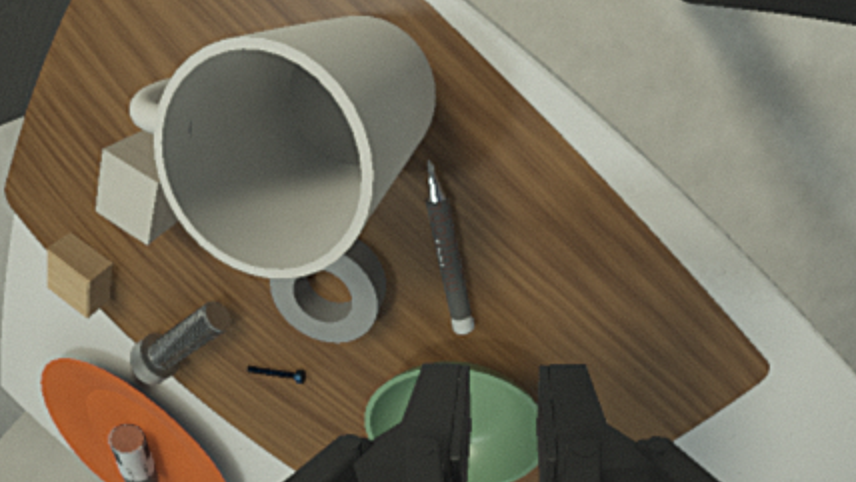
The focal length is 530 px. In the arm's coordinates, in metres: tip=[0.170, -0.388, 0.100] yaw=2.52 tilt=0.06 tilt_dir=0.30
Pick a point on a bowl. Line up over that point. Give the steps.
Bowl: pixel (493, 423)
Going straight down, the gripper lands at: (514, 208)
Offset right in the image ≈ -0.011 m
Offset up in the image ≈ -0.138 m
Image right, in the arm's axes = (cos(yaw), sin(yaw)) = (cos(2.52), sin(2.52)) = (-0.813, 0.582)
Image up, in the arm's axes = (-sin(yaw), cos(yaw)) = (-0.582, -0.813)
Move = offset right × image right + offset up × image up = -0.011 × (-0.813, 0.582) + (-0.138) × (-0.582, -0.813) = (0.089, 0.106) m
New position = tip + move = (0.170, -0.388) + (0.089, 0.106) = (0.259, -0.282) m
Distance to move = √(0.089² + 0.106²) = 0.138 m
Already lined up (within 0.02 m)? 0.138 ≥ 0.02, so no
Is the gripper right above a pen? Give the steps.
Pen: pixel (449, 255)
Going straight down, the gripper lands at: (514, 208)
Offset right in the image ≈ -0.030 m
Offset up in the image ≈ -0.020 m
Image right, in the arm's axes = (cos(yaw), sin(yaw)) = (cos(2.52), sin(2.52)) = (-0.813, 0.582)
Image up, in the arm's axes = (-sin(yaw), cos(yaw)) = (-0.582, -0.813)
Move = offset right × image right + offset up × image up = -0.030 × (-0.813, 0.582) + (-0.020) × (-0.582, -0.813) = (0.036, -0.001) m
New position = tip + move = (0.170, -0.388) + (0.036, -0.001) = (0.206, -0.389) m
Distance to move = √(0.036² + (-0.001)²) = 0.036 m
Lined up (within 0.02 m)? 0.036 ≥ 0.02, so no
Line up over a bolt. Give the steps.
Bolt: pixel (281, 373)
Going straight down, the gripper lands at: (514, 208)
Offset right in the image ≈ -0.138 m
Offset up in the image ≈ -0.109 m
Image right, in the arm's axes = (cos(yaw), sin(yaw)) = (cos(2.52), sin(2.52)) = (-0.813, 0.582)
Image up, in the arm's axes = (-sin(yaw), cos(yaw)) = (-0.582, -0.813)
Move = offset right × image right + offset up × image up = -0.138 × (-0.813, 0.582) + (-0.109) × (-0.582, -0.813) = (0.176, 0.008) m
New position = tip + move = (0.170, -0.388) + (0.176, 0.008) = (0.346, -0.380) m
Distance to move = √(0.176² + 0.008²) = 0.176 m
Already lined up (within 0.02 m)? 0.176 ≥ 0.02, so no
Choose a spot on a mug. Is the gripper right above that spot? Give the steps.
Mug: pixel (289, 139)
Going straight down, the gripper lands at: (514, 208)
Offset right in the image ≈ -0.099 m
Offset up in the image ≈ 0.039 m
Image right, in the arm's axes = (cos(yaw), sin(yaw)) = (cos(2.52), sin(2.52)) = (-0.813, 0.582)
Image up, in the arm's axes = (-sin(yaw), cos(yaw)) = (-0.582, -0.813)
Move = offset right × image right + offset up × image up = -0.099 × (-0.813, 0.582) + 0.039 × (-0.582, -0.813) = (0.058, -0.089) m
New position = tip + move = (0.170, -0.388) + (0.058, -0.089) = (0.228, -0.477) m
Distance to move = √(0.058² + (-0.089)²) = 0.106 m
Lined up (within 0.02 m)? 0.106 ≥ 0.02, so no
